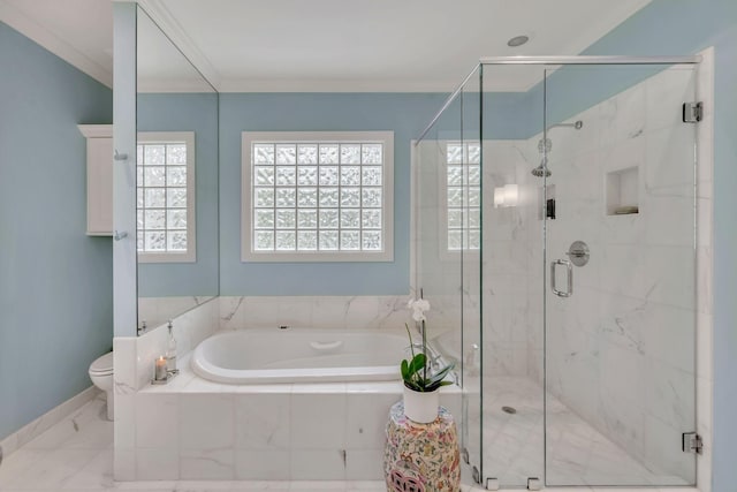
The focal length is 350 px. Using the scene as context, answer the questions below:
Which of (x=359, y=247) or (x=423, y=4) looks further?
(x=359, y=247)

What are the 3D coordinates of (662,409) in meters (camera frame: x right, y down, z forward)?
(1.42, 0.79, 1.67)

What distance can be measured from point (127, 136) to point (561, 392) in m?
2.76

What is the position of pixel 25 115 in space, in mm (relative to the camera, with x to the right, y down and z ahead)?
(-2095, -796, 2115)

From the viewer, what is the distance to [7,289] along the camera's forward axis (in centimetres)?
202

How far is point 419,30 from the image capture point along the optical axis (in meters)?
2.13

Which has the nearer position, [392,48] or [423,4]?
[423,4]

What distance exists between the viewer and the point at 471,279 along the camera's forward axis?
1.78 metres

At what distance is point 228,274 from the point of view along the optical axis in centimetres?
288

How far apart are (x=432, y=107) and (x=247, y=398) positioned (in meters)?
2.51

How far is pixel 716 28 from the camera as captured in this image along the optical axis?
4.79ft

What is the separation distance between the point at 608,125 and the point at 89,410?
3806 mm

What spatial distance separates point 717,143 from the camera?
1.47m

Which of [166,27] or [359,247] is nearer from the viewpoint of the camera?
[166,27]

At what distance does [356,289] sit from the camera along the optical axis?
2.91m

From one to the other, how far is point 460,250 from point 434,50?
1.42 meters

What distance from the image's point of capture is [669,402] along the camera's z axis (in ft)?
5.40

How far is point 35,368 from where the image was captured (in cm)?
219

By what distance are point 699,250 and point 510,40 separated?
64.1 inches

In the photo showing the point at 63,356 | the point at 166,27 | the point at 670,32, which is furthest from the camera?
the point at 63,356

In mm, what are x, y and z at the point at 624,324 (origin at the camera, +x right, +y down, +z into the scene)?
(1349, 412, 1821)

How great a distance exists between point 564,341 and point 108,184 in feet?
10.6

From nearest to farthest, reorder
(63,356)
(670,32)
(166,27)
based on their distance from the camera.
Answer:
(670,32) < (166,27) < (63,356)
